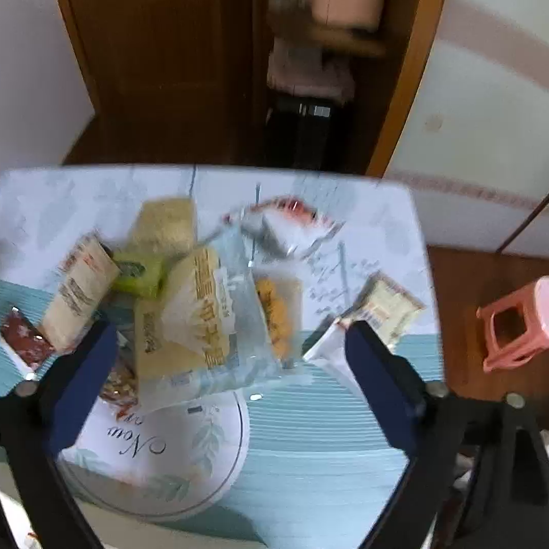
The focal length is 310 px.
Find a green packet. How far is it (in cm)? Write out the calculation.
Location: (140, 271)
Edge pixels: (133, 294), (139, 252)
Size in the image = sqrt((139 - 133)**2 + (294 - 252)**2) = 42 px
Actual size ~ 4.2 cm
Depth = focal length * actual size / size in the image = 310 * 4.2 / 42 = 31.0 cm
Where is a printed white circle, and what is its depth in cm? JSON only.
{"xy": [163, 464], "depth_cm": 22.2}
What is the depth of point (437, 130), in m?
0.640
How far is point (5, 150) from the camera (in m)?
0.923
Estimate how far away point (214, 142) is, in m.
1.406
